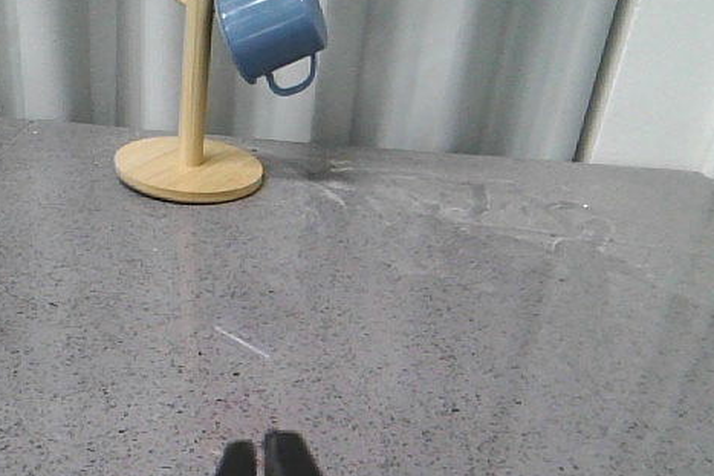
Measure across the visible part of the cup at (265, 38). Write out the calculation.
Real size ≈ 7.5 cm
Edge pixels: (231, 52), (323, 16)
Size in the image = √((323 - 231)² + (52 - 16)²) = 99 px
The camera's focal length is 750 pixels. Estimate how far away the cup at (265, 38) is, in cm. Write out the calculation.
Depth = focal length × real size / size in the image = 750 × 7.5 / 99 = 56.8 cm
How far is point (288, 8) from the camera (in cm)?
53.5
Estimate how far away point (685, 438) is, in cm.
36.7
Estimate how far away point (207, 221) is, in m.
0.557
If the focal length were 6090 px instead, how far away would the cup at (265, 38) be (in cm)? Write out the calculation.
Depth = focal length × real size / size in the image = 6090 × 7.5 / 99 = 461.4 cm
